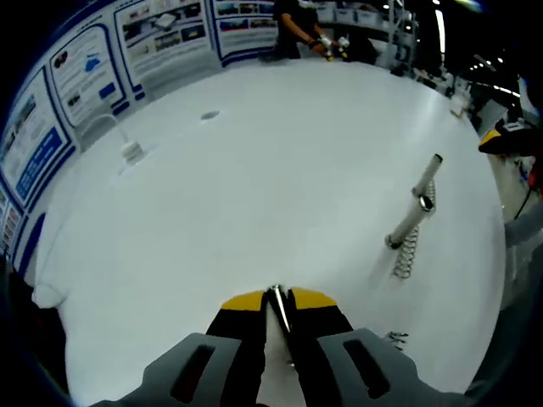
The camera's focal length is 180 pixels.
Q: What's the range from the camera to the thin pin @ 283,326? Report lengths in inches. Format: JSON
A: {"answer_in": 4.1}
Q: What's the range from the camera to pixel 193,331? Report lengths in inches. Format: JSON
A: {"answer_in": 4.1}
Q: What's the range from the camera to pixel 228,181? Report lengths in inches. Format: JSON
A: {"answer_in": 7.7}
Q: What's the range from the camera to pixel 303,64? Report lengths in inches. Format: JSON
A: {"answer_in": 28.3}
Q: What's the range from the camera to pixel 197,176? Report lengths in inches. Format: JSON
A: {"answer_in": 8.1}
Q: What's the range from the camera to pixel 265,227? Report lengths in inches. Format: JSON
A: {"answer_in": 6.1}
